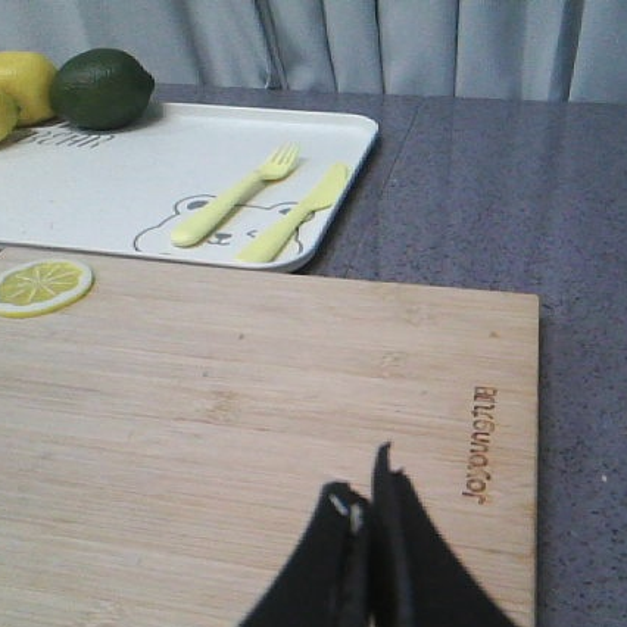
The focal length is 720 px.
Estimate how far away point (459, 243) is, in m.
0.485
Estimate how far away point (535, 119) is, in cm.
66.7
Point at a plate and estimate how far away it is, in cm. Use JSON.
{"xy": [66, 187], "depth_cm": 55.8}
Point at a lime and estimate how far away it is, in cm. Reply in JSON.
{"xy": [102, 89], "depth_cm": 61.9}
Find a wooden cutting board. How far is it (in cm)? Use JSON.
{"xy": [112, 462], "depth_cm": 30.9}
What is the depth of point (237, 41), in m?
0.739
